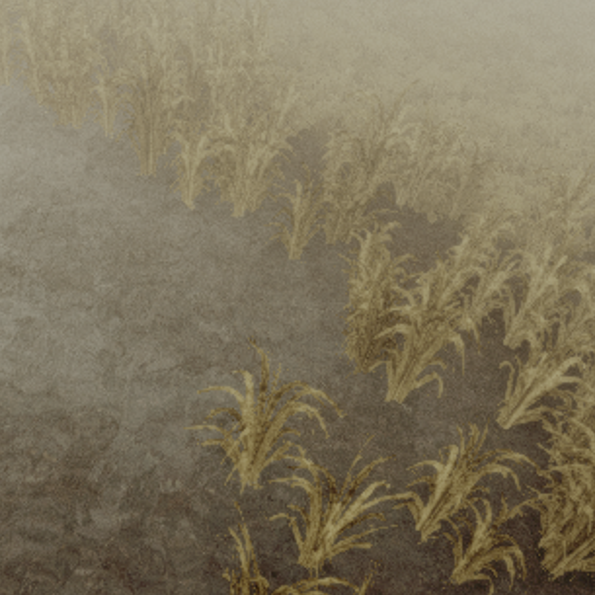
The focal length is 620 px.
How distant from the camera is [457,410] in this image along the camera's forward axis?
744 cm

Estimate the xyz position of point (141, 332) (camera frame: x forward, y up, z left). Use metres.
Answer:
(7.34, -0.40, 1.86)

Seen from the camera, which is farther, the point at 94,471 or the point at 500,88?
the point at 500,88

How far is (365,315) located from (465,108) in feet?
22.9

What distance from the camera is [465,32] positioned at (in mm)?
15462

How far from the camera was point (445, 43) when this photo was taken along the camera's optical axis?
48.6 feet

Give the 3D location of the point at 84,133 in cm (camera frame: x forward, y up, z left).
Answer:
(987, 268, 347)

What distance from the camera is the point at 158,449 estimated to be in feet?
20.9

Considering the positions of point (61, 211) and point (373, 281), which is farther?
point (61, 211)

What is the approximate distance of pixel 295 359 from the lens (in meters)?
7.50

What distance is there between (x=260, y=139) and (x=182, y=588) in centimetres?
541

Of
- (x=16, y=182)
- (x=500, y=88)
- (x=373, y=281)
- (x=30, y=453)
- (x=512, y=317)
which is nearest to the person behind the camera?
(x=30, y=453)

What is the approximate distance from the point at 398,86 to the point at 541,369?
25.6 feet

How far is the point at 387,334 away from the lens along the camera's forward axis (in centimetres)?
693

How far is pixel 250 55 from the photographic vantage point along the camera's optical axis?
362 inches

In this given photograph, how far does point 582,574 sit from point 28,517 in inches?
208

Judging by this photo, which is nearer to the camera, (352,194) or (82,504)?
(82,504)

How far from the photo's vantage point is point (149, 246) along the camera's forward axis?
8361mm

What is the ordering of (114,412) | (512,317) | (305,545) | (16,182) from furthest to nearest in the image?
(16,182) > (512,317) > (114,412) > (305,545)

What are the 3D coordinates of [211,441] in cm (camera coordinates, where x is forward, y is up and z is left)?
(586, -132, 81)

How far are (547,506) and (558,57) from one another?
12.6m

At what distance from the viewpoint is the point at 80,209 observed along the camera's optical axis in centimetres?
861

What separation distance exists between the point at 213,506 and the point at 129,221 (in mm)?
4295
